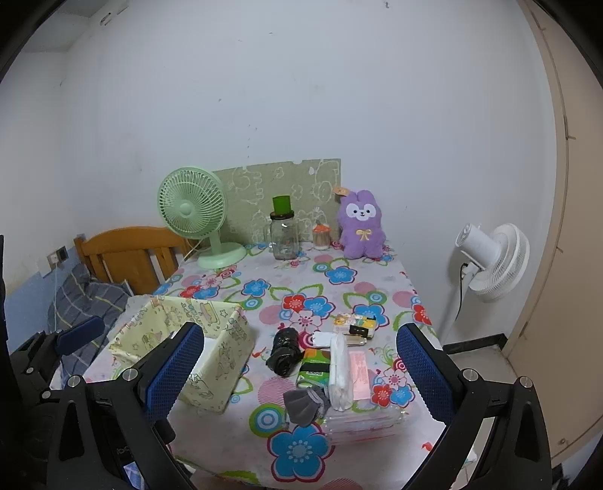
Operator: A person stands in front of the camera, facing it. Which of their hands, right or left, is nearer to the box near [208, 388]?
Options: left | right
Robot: right
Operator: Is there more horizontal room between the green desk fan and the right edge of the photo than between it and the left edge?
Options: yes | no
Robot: yes
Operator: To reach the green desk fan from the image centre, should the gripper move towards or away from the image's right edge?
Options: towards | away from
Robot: away from
